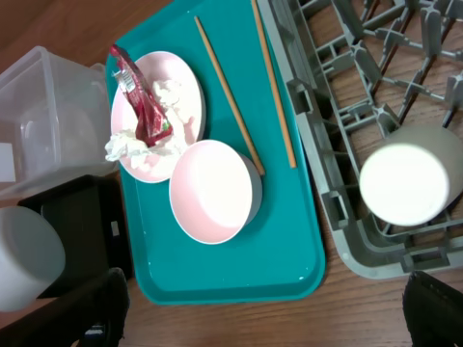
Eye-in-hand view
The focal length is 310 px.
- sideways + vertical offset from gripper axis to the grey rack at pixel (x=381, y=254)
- right: 9.2 centimetres; down: 9.2 centimetres
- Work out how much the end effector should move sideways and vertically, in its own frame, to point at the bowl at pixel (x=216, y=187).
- left: 6.4 centimetres; down: 11.5 centimetres
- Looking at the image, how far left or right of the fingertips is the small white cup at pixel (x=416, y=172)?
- right: 9.6 centimetres
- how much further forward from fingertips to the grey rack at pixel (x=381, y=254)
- 12.8 centimetres
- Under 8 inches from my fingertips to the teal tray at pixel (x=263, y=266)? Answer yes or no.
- no
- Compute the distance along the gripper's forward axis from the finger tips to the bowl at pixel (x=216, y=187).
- 28.8 centimetres
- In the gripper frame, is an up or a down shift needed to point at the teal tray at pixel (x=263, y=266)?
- down
